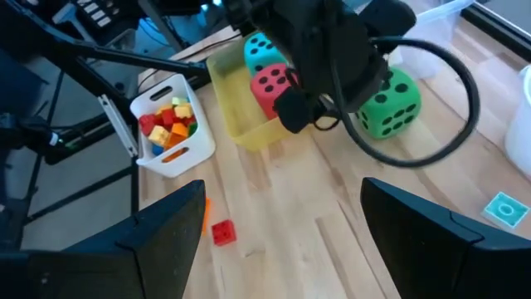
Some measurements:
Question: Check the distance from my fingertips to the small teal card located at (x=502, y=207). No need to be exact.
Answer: 35 cm

